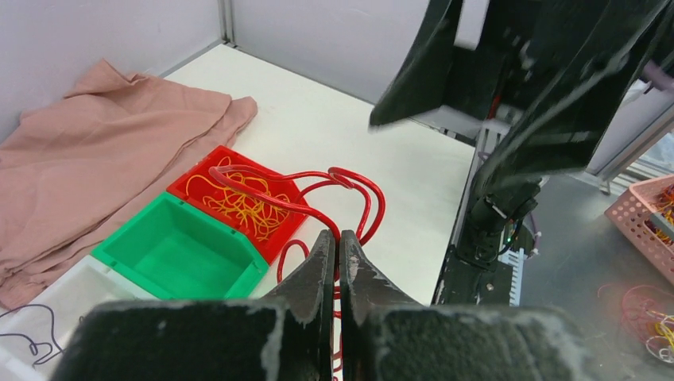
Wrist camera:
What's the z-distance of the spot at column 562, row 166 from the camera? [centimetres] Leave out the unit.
19.8
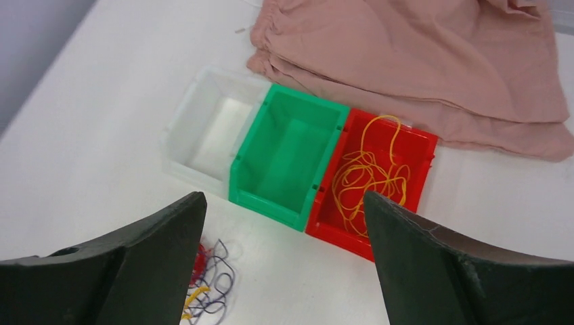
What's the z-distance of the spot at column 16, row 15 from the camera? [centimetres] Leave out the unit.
55.8
